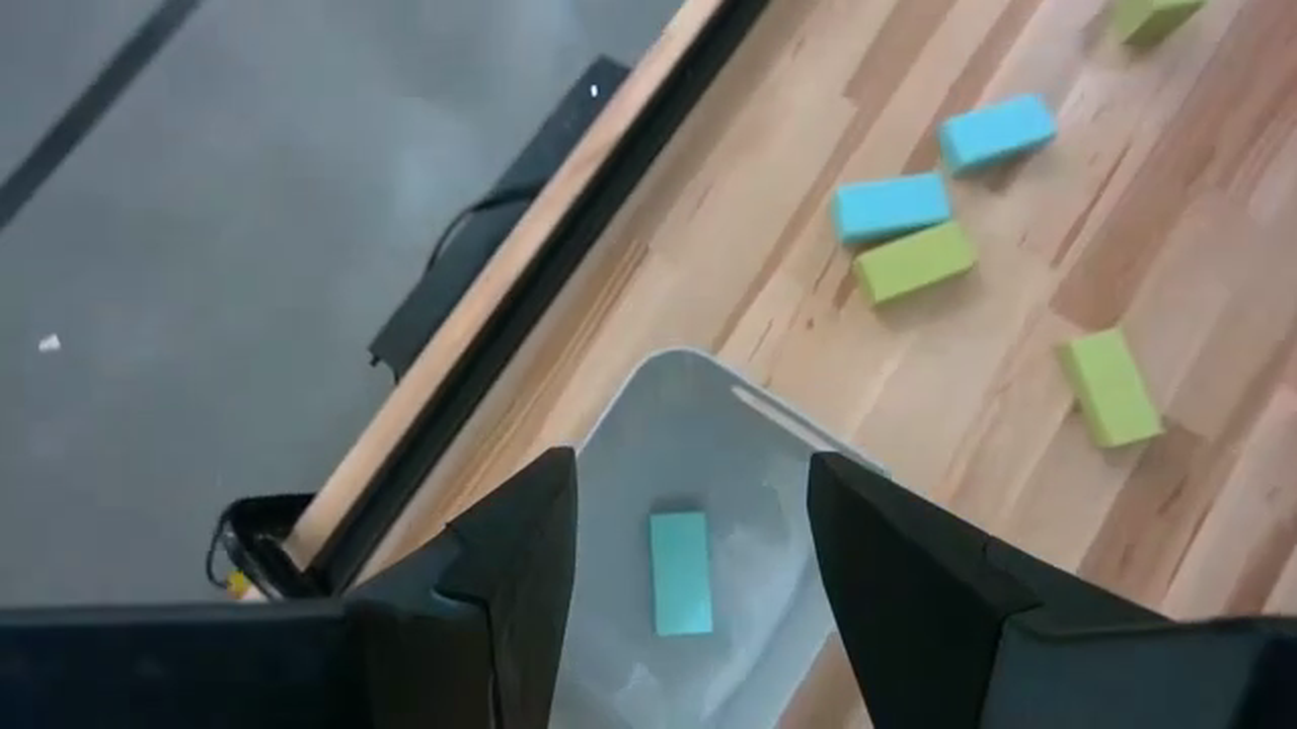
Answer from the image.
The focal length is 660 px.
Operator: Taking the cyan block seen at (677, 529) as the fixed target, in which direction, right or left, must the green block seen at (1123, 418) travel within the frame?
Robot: Left
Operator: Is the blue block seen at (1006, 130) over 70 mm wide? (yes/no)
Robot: No
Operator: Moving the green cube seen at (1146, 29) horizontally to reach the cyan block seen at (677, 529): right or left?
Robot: Left
